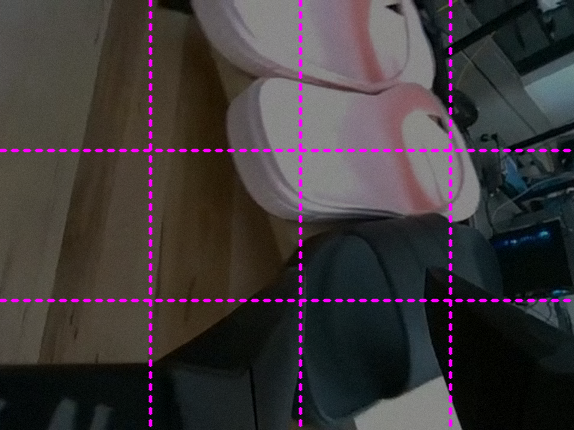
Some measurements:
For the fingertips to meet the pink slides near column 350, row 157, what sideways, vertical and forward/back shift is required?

Left by 0.0 inches, up by 0.2 inches and forward by 5.6 inches.

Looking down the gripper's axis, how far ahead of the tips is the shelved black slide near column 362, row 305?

Around 2.7 inches.

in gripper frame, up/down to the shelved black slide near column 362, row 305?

Down by 2.1 inches.

